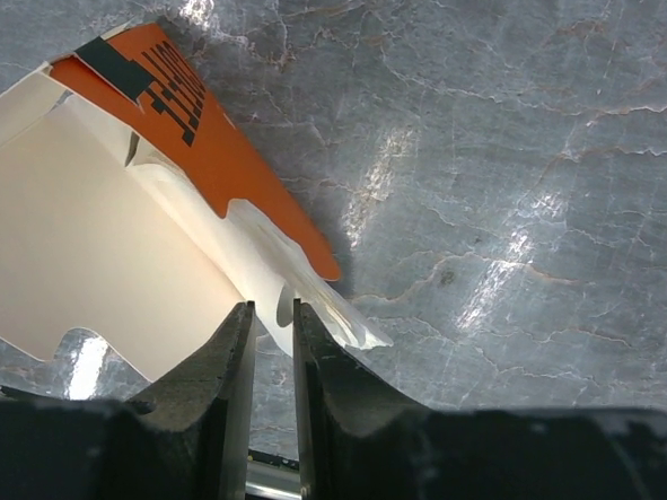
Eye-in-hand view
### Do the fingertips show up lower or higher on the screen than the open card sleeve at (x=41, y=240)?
Lower

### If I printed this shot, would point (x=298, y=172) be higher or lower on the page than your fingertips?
Higher

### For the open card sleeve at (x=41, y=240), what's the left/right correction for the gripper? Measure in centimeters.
Left by 6.8 cm

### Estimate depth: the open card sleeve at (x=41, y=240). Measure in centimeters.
14.3 cm

